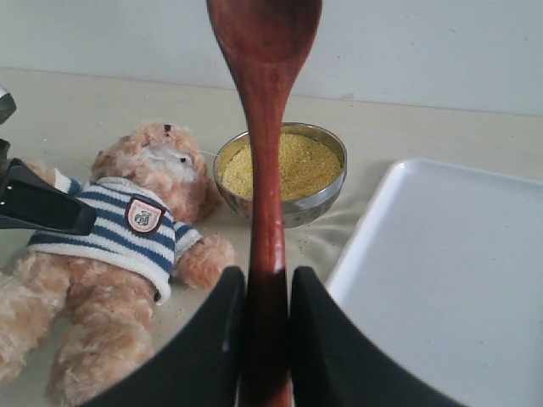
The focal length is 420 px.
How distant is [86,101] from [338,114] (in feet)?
1.500

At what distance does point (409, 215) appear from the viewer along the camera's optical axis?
0.437 meters

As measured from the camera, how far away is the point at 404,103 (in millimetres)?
607

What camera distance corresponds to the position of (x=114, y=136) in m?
0.644

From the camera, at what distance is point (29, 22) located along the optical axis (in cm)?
81.5

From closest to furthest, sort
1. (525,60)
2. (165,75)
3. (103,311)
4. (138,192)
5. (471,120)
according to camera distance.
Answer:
1. (103,311)
2. (138,192)
3. (525,60)
4. (471,120)
5. (165,75)

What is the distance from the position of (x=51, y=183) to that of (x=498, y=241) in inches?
15.97

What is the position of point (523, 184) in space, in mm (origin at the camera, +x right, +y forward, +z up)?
(268, 445, 2)

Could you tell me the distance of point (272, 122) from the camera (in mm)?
119

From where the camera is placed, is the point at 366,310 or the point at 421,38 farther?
the point at 421,38

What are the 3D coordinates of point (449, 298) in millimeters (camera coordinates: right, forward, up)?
(152, 356, -96)

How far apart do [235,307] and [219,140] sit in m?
0.521

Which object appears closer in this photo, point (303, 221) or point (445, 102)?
point (303, 221)

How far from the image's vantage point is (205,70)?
722 millimetres

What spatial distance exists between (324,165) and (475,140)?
0.704 ft

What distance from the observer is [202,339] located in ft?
0.260

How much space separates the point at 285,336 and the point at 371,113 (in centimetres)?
53.9

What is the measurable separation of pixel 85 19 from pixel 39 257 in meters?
0.579

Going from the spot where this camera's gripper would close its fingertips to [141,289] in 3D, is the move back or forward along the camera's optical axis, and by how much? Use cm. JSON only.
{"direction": "forward", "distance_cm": 22.1}

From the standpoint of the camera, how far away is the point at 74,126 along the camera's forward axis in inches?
27.08

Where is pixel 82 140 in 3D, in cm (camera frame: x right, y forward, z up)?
(-28.8, 64.9, 7.0)

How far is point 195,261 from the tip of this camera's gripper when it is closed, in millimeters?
265

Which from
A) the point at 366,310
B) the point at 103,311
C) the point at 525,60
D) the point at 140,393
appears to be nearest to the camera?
the point at 140,393

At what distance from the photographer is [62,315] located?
1.020ft

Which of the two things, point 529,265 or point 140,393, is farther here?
point 529,265

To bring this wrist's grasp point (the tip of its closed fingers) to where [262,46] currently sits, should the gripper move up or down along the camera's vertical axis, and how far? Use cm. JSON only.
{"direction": "up", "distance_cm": 7.2}

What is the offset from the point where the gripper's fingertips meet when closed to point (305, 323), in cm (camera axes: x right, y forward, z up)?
(0.8, -3.1, 0.3)
